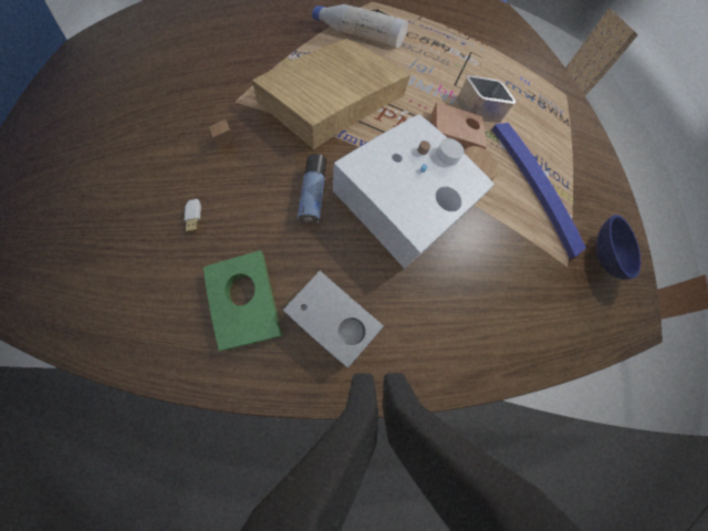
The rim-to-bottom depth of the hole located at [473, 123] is 12 mm.
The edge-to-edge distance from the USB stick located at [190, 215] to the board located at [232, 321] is 45 mm.
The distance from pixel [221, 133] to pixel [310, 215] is 151 mm.
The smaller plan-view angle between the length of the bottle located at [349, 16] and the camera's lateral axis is 25°.
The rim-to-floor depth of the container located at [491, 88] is 41 mm.
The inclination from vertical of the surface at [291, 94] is 90°.
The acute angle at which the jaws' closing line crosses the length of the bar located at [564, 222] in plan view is 65°.
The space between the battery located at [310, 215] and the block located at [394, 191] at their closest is 9 mm.
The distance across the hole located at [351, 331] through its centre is 22 mm.
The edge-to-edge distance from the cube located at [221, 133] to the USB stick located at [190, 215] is 73 mm.
